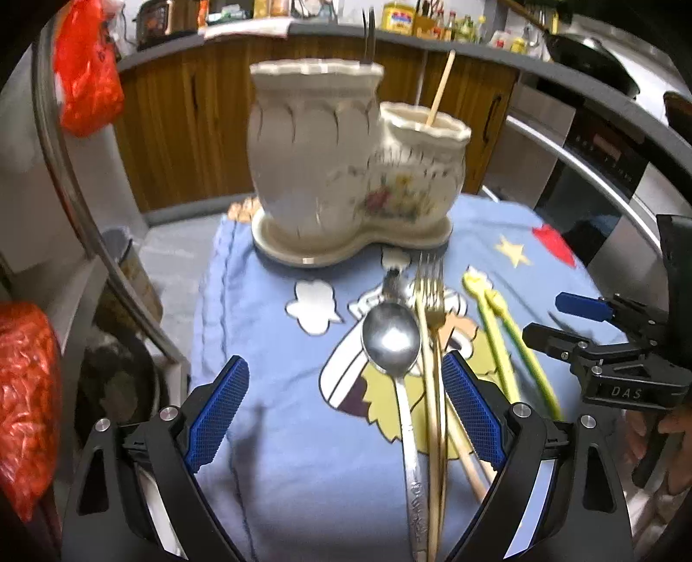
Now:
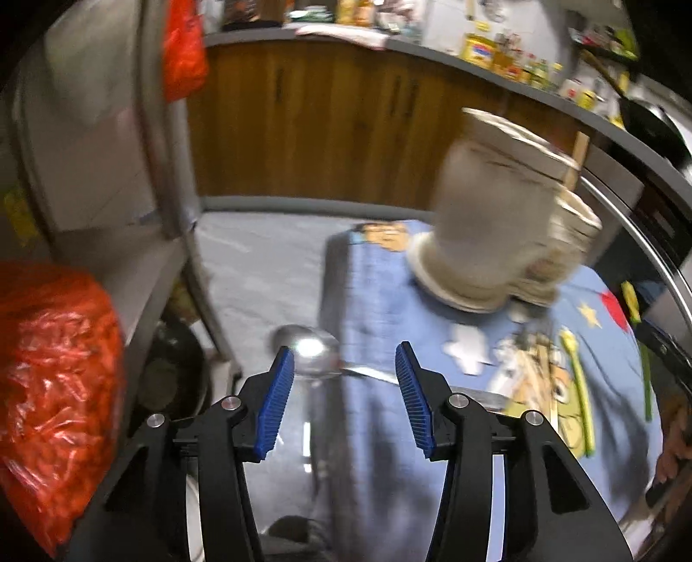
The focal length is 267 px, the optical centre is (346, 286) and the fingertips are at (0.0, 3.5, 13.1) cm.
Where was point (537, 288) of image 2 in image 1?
[406, 227]
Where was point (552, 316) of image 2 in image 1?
[450, 258]
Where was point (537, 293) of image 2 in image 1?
[408, 233]
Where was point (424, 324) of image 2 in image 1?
[264, 288]
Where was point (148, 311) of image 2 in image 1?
[78, 323]
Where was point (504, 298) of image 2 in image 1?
[358, 245]
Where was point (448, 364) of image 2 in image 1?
[286, 326]
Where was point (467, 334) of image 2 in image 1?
[314, 292]
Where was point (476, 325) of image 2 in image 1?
[328, 280]
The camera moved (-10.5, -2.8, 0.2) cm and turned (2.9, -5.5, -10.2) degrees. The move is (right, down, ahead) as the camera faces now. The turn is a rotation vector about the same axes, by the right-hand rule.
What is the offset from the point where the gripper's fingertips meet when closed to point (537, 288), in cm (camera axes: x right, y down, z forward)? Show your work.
Match in image 1: (406, 227)
Lens distortion: too large to triangulate
Depth ~ 20.6 cm
Right of the camera ~ 18.1 cm
Down from the camera ~ 0.3 cm
Offset = (right, down, depth) - fingertips = (18.1, 0.3, 20.6) - (0.0, 3.5, 13.1) = (18.1, -3.2, 7.5) cm
Would closing now pinch that exact spot? no
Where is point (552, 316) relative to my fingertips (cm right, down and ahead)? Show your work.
Match in image 1: (450, 258)
Lens distortion: too large to triangulate
Depth ~ 23.2 cm
Right of the camera ~ 23.0 cm
Down from the camera ~ 3.4 cm
Offset = (right, down, depth) - fingertips = (23.0, 3.4, 23.2) - (0.0, 3.5, 13.1) = (23.0, -0.1, 10.1) cm
Would closing now pinch that exact spot? no
